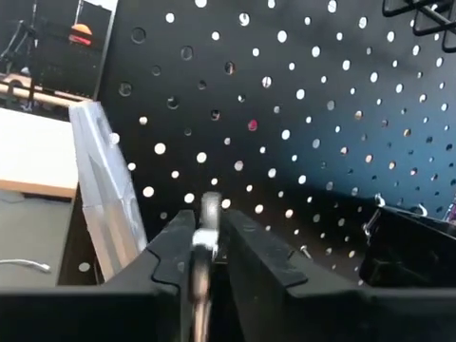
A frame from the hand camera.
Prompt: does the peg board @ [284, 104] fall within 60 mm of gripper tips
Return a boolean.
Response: False

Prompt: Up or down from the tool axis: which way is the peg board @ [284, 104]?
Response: Up

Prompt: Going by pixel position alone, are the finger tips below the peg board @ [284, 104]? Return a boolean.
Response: True

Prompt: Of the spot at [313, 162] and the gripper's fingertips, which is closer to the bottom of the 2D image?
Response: The gripper's fingertips

